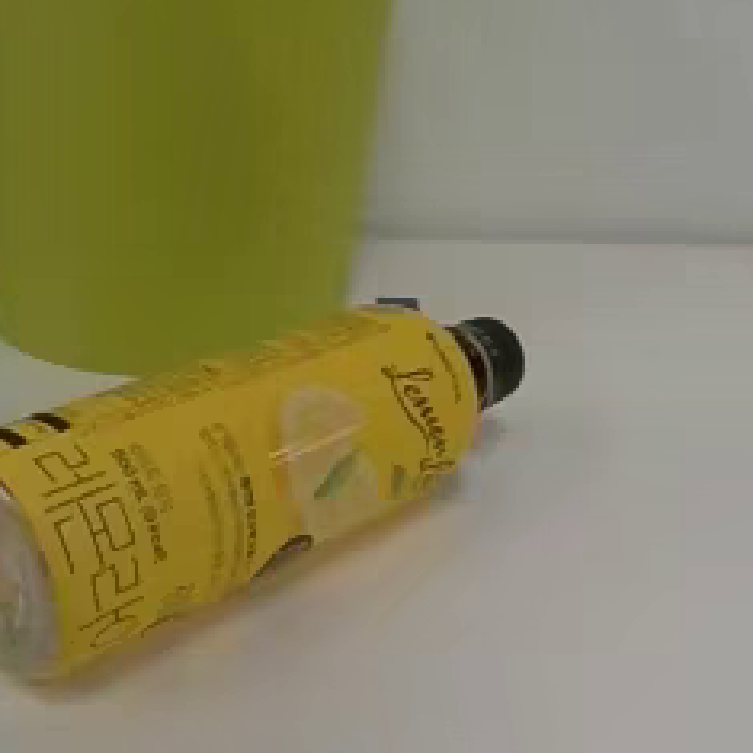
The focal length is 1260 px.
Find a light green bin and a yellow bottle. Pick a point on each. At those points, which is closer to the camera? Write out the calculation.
Light green bin: pixel (158, 17), depth ≈ 41.4 cm
Yellow bottle: pixel (209, 488), depth ≈ 31.8 cm
Depths: 31.8 < 41.4
Answer: yellow bottle
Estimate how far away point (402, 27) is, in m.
0.599
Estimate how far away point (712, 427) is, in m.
0.475
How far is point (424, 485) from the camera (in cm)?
39.0
